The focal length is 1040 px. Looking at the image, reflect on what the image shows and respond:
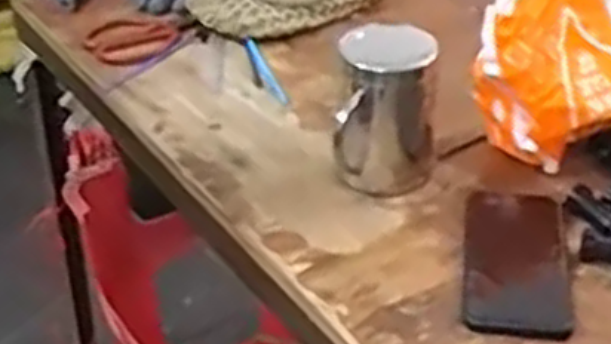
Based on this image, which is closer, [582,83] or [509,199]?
[582,83]

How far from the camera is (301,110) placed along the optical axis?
3.126 feet

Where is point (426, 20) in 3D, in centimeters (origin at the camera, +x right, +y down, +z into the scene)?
(13.5, -17.0, 115.8)

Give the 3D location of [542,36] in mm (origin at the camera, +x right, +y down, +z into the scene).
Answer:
(180, -103, 790)

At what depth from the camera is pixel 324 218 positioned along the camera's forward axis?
32.12 inches

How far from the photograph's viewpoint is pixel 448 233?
0.796 m

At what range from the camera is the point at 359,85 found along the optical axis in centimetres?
78.3

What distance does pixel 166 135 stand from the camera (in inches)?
36.02

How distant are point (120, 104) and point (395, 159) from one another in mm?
288

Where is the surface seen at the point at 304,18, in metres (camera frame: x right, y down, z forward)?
(-0.001, -0.158, 1.068)

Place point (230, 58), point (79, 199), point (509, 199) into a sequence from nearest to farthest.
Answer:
1. point (509, 199)
2. point (230, 58)
3. point (79, 199)

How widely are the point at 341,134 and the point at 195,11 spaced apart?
0.328 meters

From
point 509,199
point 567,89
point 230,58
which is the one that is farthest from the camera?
point 230,58

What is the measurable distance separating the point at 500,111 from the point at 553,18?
87mm

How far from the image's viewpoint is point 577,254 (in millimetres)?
777

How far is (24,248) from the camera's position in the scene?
187.5 centimetres

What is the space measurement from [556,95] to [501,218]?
141 millimetres

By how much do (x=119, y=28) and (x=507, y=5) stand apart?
0.450 metres

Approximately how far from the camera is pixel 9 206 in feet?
6.560

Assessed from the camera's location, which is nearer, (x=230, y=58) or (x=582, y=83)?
(x=582, y=83)

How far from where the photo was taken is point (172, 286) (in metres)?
1.799

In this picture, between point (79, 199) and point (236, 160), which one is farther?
point (79, 199)

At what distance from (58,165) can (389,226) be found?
55.1 centimetres
